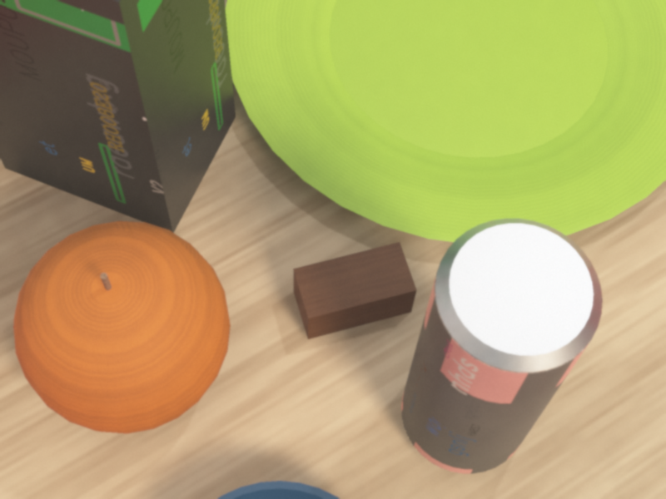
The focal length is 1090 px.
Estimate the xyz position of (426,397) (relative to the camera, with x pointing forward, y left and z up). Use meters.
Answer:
(0.396, -0.034, -0.054)

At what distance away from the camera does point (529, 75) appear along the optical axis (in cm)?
53.2

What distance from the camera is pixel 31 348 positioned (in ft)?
1.316

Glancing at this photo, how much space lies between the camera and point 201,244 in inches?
19.34

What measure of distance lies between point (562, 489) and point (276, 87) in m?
0.223

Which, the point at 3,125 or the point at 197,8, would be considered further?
the point at 3,125

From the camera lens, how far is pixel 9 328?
0.471 meters

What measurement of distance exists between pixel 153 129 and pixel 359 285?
0.109 meters

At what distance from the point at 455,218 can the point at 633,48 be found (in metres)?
0.136

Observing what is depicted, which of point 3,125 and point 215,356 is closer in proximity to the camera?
point 215,356

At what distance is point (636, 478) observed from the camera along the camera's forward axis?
45.0 cm

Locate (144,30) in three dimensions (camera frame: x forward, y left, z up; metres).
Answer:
(0.372, 0.065, 0.075)

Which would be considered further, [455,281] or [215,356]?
[215,356]

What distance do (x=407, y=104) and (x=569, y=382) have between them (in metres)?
0.153

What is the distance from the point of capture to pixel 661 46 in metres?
0.532

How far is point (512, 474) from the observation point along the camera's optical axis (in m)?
0.450

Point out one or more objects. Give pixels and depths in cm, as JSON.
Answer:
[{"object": "can", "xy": [497, 341], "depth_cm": 33.1}]

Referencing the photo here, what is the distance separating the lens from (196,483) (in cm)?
44.4
